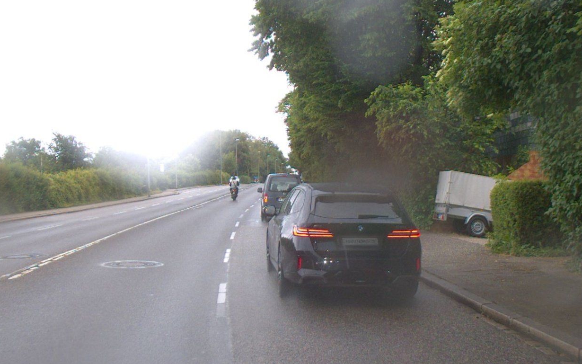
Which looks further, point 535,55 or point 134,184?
point 134,184

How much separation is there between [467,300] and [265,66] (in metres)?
25.9

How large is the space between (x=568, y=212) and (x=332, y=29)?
17.7 metres

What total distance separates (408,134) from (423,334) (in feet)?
47.2

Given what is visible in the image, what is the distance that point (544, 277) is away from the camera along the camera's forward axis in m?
11.0

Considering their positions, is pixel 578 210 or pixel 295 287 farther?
pixel 578 210

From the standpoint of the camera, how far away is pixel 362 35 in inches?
1222

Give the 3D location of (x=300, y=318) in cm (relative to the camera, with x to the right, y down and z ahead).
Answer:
(11, 152, 895)

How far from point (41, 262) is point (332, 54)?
1710cm

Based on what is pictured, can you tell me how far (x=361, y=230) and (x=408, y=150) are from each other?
46.1 ft

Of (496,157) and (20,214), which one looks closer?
(496,157)

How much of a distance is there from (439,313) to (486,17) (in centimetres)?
521

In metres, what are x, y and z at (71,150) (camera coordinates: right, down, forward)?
(-18.45, -2.55, 64.00)

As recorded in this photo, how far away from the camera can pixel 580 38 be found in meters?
10.5

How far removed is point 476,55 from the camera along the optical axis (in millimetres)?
12077

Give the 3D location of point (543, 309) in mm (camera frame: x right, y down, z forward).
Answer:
(2888, 1387, 8790)

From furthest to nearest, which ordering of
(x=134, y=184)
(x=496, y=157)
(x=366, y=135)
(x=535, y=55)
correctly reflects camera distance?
(x=134, y=184), (x=366, y=135), (x=496, y=157), (x=535, y=55)

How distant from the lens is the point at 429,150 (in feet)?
72.6

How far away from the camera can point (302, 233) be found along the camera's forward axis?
30.0 ft

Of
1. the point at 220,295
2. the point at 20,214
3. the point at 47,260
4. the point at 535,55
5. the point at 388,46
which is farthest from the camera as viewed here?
the point at 20,214

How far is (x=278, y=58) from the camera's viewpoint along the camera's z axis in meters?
33.2

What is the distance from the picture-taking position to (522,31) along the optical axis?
11.6m

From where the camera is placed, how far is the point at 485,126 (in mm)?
22312
